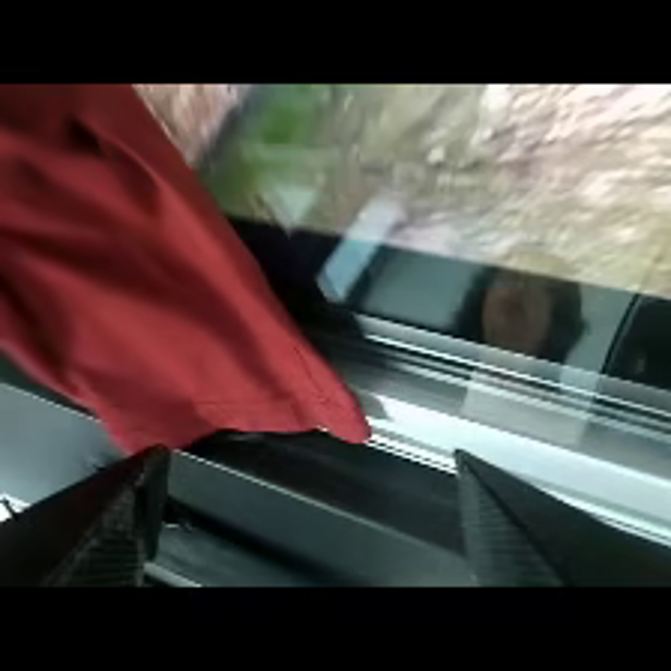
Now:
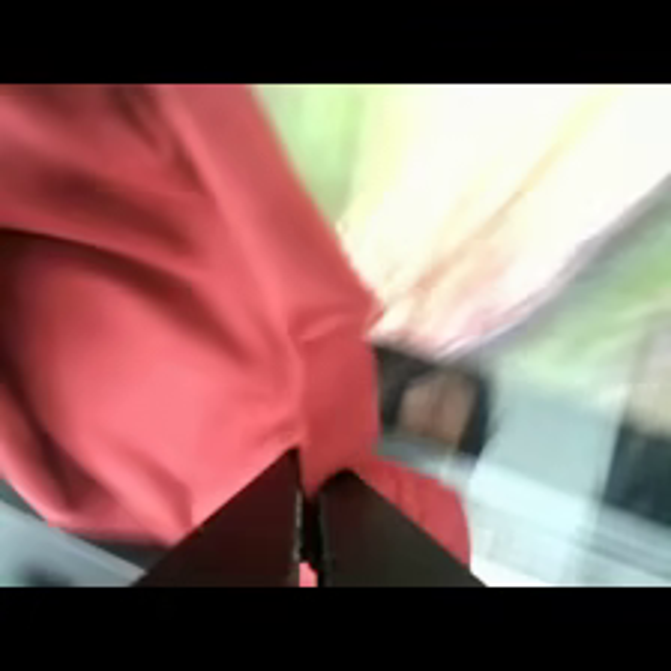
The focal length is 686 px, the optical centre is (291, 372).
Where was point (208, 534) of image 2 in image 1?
on the gripper
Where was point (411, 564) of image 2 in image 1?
on the gripper
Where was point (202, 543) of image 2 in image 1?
on the gripper
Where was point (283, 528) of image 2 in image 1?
on the gripper
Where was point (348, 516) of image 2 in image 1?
on the gripper
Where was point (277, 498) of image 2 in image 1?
on the gripper
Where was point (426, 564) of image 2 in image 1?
on the gripper
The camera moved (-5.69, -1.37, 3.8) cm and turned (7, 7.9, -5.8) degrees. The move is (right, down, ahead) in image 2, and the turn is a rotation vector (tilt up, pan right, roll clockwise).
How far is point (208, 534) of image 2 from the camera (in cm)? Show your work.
In image 1: it moves with the camera, so can't triangulate
Depth by eye ~ 11.4 cm
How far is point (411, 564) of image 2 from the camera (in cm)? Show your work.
In image 1: it moves with the camera, so can't triangulate
Depth by eye ~ 10.4 cm
